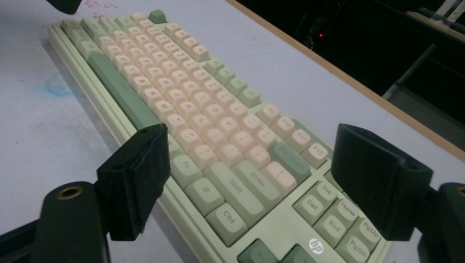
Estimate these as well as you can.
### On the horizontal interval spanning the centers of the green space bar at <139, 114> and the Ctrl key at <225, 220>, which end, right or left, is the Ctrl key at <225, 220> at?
right

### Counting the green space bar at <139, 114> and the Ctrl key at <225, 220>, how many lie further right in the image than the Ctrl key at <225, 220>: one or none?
none

